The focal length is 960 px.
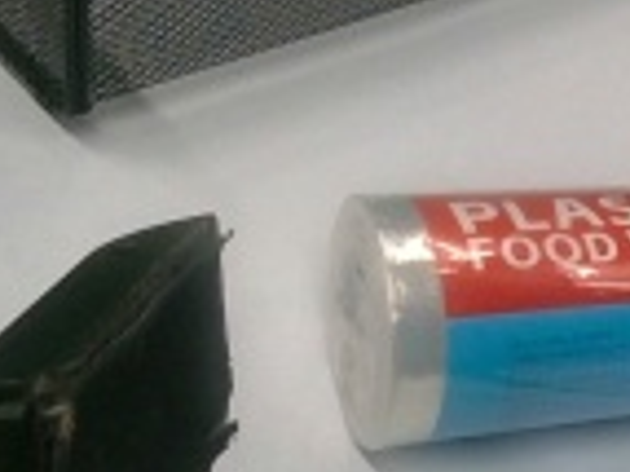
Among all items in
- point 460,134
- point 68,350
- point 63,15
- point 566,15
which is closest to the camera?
point 68,350

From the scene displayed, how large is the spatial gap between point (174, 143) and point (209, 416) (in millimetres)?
230

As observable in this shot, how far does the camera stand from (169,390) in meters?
0.083

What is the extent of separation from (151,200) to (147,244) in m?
0.207

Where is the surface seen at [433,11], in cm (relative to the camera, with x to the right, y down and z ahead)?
(5.0, -9.3, 39.4)

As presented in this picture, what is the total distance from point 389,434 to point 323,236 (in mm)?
86

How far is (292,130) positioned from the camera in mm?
327

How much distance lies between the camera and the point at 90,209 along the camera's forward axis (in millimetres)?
289

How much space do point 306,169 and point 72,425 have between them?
0.248m

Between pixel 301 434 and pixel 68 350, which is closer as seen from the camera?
pixel 68 350

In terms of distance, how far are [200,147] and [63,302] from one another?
0.777 feet

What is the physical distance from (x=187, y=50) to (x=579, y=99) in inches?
5.86

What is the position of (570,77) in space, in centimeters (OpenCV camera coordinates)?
(10.3, -6.4, 37.6)

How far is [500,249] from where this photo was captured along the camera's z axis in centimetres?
21.0

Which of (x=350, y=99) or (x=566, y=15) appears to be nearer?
(x=350, y=99)

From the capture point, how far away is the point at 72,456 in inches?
2.71

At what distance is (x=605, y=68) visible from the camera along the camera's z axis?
1.256ft

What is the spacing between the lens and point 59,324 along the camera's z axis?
0.254 ft

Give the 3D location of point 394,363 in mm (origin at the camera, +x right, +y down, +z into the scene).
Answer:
(18, 27, 206)

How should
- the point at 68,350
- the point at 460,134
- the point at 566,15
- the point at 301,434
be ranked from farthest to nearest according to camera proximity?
the point at 566,15
the point at 460,134
the point at 301,434
the point at 68,350

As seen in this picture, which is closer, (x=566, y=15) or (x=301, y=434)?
(x=301, y=434)

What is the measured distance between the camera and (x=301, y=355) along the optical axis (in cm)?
25.9

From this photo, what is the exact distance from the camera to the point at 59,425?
0.067 metres
